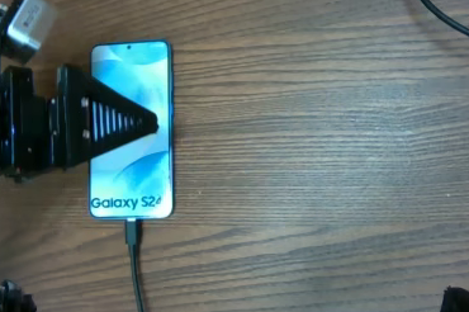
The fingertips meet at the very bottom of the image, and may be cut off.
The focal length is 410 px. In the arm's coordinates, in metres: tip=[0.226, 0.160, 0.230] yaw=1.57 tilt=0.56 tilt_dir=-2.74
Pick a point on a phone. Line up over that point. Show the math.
Phone: pixel (133, 170)
Going straight down, the gripper lands at: (315, 224)
Offset right in the picture: about -0.158 m
Offset up in the picture: about 0.044 m
Picture right, in the arm's axes = (cos(yaw), sin(yaw)) = (cos(1.57), sin(1.57)) = (0.001, 1.000)
Picture up, in the arm's axes = (-sin(yaw), cos(yaw)) = (-1.000, 0.001)
Move = offset right * picture right + offset up * picture up = -0.158 * (0.001, 1.000) + 0.044 * (-1.000, 0.001) = (-0.044, -0.158) m
Goal = tip + move = (0.226, 0.160) + (-0.044, -0.158) = (0.182, 0.002) m
Distance to move = sqrt((-0.044)^2 + (-0.158)^2) = 0.164 m
Already lined up (within 0.02 m)? 0.164 >= 0.02, so no
